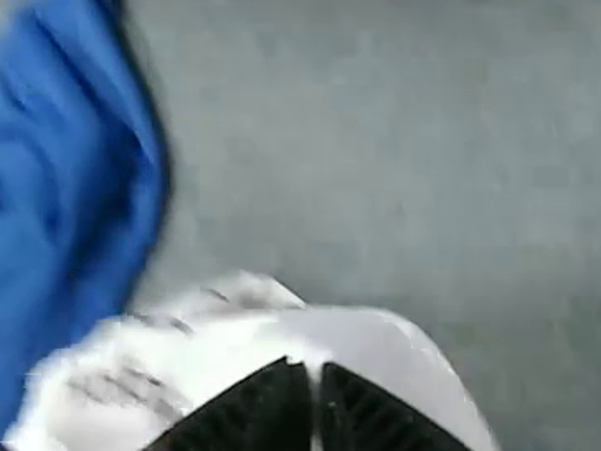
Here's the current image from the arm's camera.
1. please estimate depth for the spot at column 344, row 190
38.1 centimeters.
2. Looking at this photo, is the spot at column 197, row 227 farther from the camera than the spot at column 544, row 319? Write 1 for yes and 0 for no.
1
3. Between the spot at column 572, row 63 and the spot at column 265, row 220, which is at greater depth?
The spot at column 265, row 220.
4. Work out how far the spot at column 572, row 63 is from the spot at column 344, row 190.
12.3 centimeters.
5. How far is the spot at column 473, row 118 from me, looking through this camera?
35.5 centimeters.
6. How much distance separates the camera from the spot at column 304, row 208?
38.9 centimeters.
